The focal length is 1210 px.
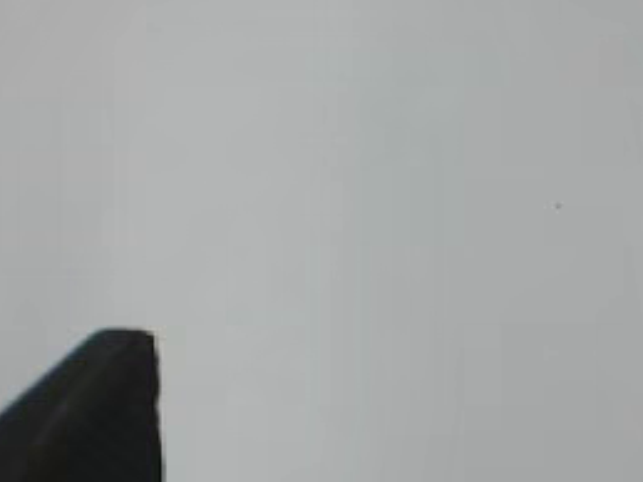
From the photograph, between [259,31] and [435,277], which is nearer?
[435,277]

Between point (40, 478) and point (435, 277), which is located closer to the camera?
point (40, 478)

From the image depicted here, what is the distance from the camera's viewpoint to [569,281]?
15.42 inches

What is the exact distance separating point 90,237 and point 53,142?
0.046 meters

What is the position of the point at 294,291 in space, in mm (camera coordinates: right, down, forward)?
(-9, 17, 407)

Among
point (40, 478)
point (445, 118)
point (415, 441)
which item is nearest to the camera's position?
point (40, 478)

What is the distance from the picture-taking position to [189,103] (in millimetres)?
457

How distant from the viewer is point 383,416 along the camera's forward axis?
0.378m

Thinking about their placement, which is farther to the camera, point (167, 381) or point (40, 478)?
point (167, 381)

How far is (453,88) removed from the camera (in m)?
0.443

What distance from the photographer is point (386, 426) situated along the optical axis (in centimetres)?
37.6

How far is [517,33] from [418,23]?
0.039 m

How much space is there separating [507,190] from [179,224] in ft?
0.371

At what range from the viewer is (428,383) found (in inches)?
15.01

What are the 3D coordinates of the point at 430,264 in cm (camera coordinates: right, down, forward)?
(3.6, 0.8, 40.4)

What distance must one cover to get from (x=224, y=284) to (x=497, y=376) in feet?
0.318

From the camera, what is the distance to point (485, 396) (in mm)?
375

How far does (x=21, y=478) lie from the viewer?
0.093 meters

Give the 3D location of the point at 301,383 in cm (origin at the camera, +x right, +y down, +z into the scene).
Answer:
(-0.6, 4.4, 38.8)

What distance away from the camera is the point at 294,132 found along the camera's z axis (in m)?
0.442

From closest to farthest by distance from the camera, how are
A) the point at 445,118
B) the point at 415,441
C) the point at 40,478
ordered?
the point at 40,478, the point at 415,441, the point at 445,118

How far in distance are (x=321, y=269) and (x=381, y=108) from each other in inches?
2.75

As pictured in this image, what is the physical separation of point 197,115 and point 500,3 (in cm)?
12.3
